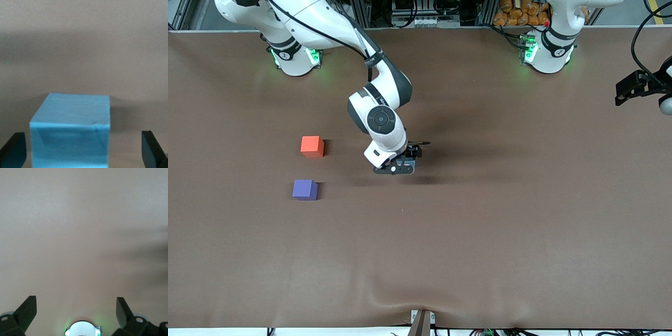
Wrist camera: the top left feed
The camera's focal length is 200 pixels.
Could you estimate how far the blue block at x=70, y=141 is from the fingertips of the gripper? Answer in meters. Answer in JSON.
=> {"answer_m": 0.02}
